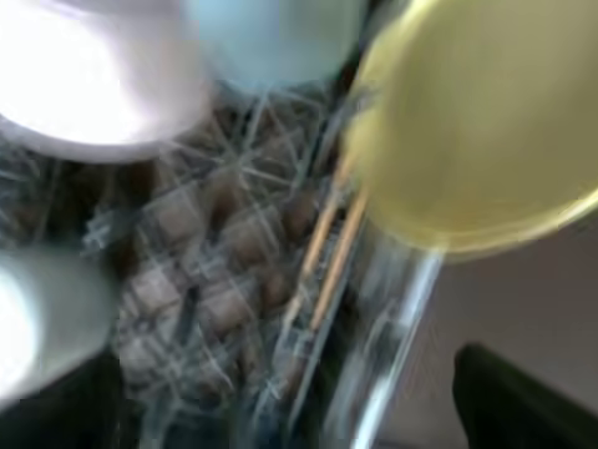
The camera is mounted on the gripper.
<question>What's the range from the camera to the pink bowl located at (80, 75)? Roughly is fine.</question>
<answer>around 0.16 m</answer>
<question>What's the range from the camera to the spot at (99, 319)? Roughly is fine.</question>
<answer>around 0.22 m</answer>
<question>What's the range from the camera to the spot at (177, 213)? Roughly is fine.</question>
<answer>around 0.27 m</answer>
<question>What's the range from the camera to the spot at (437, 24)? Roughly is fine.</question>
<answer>around 0.23 m</answer>
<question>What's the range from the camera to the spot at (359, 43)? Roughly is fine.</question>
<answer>around 0.27 m</answer>
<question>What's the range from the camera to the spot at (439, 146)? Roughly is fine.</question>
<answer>around 0.22 m</answer>
